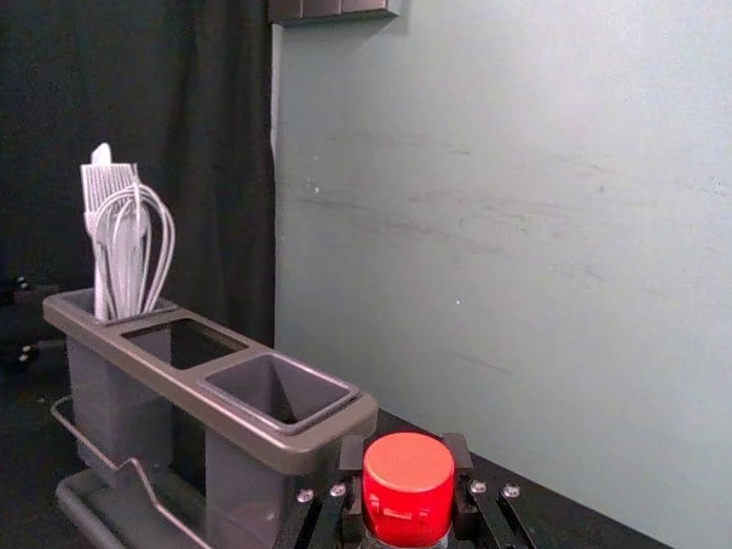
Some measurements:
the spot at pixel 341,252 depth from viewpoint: 90.1 cm
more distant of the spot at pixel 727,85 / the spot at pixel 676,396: the spot at pixel 676,396
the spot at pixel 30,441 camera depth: 40.7 cm
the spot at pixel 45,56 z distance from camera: 71.2 cm
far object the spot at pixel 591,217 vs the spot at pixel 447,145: the spot at pixel 447,145
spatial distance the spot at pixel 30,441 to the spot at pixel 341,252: 58.1 cm
